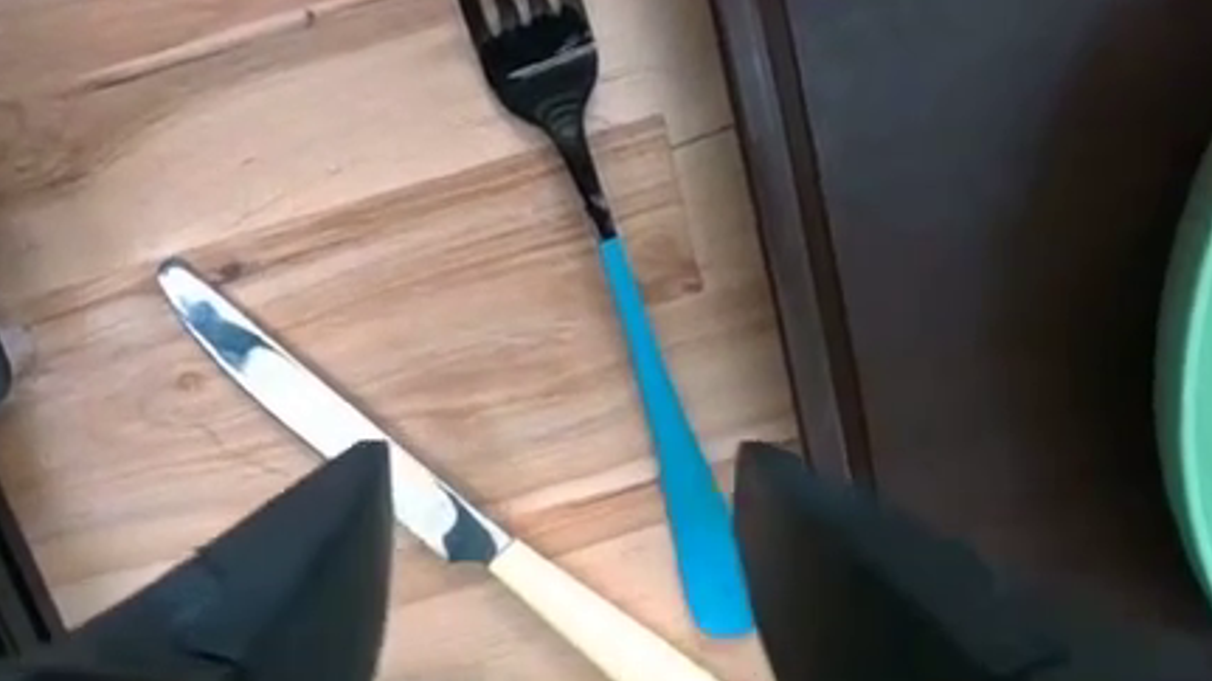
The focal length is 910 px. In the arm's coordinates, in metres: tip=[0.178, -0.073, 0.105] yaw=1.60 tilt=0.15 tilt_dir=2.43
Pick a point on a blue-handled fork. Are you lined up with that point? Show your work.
Blue-handled fork: pixel (603, 240)
Where the gripper would land: (490, 302)
Offset right in the image ≈ 0.025 m
Offset up in the image ≈ 0.015 m
Image right, in the arm's axes = (cos(yaw), sin(yaw)) = (cos(1.60), sin(1.60)) = (-0.029, 1.000)
Image up, in the arm's axes = (-sin(yaw), cos(yaw)) = (-1.000, -0.029)
Move = offset right × image right + offset up × image up = 0.025 × (-0.029, 1.000) + 0.015 × (-1.000, -0.029) = (-0.016, 0.025) m
New position = tip + move = (0.178, -0.073) + (-0.016, 0.025) = (0.162, -0.048) m
Length of the move = √((-0.016)² + 0.025²) = 0.030 m
Lined up (within 0.02 m)? 0.030 ≥ 0.02, so no
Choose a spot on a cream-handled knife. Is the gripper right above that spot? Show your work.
Cream-handled knife: pixel (428, 519)
Where the gripper would land: (490, 302)
Offset right in the image ≈ -0.017 m
Offset up in the image ≈ -0.055 m
Image right, in the arm's axes = (cos(yaw), sin(yaw)) = (cos(1.60), sin(1.60)) = (-0.029, 1.000)
Image up, in the arm's axes = (-sin(yaw), cos(yaw)) = (-1.000, -0.029)
Move = offset right × image right + offset up × image up = -0.017 × (-0.029, 1.000) + (-0.055) × (-1.000, -0.029) = (0.055, -0.015) m
New position = tip + move = (0.178, -0.073) + (0.055, -0.015) = (0.233, -0.088) m
Length of the move = √(0.055² + (-0.015)²) = 0.057 m
Lined up (within 0.02 m)? 0.057 ≥ 0.02, so no
